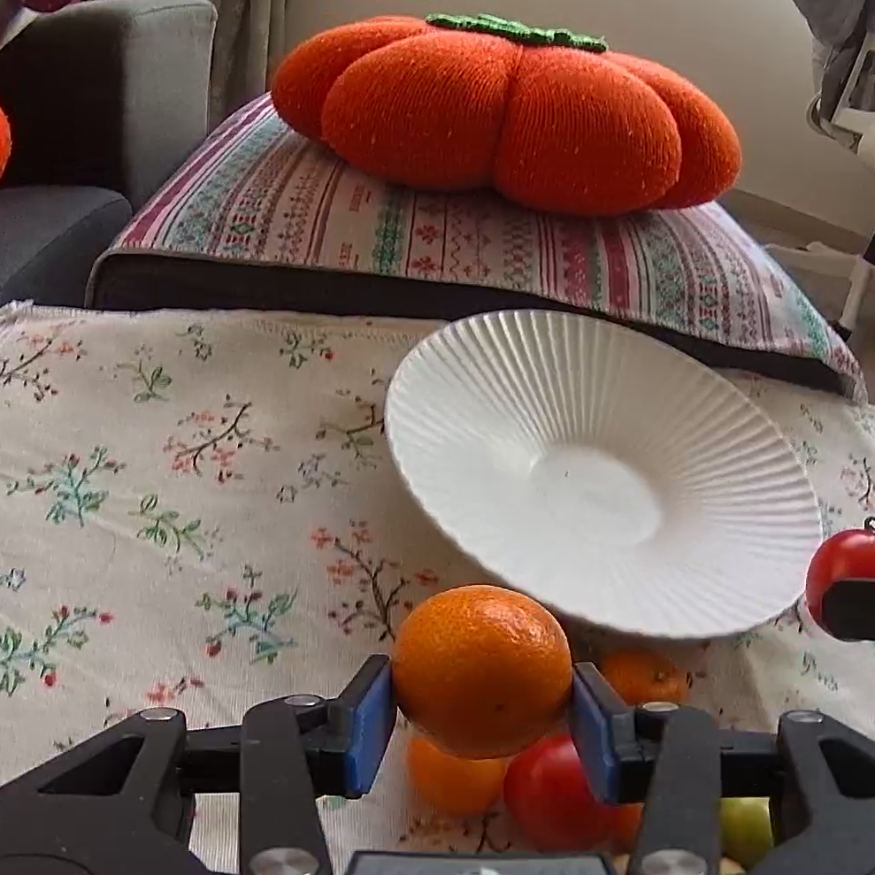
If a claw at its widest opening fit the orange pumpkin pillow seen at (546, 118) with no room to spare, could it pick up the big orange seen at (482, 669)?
Yes.
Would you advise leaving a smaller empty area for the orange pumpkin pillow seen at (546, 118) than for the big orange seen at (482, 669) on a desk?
No.
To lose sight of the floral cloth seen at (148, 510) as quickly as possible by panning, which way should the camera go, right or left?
Right.
